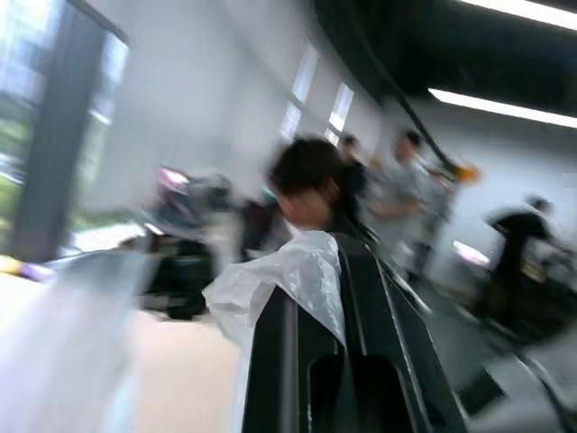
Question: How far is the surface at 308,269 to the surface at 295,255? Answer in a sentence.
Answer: The vector from the surface at 308,269 to the surface at 295,255 has a length of 0.7 cm.

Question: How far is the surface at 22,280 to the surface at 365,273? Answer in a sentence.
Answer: The vector from the surface at 22,280 to the surface at 365,273 has a length of 51.6 cm.

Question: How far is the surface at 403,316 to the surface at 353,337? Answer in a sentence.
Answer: The vector from the surface at 403,316 to the surface at 353,337 has a length of 1.1 cm.

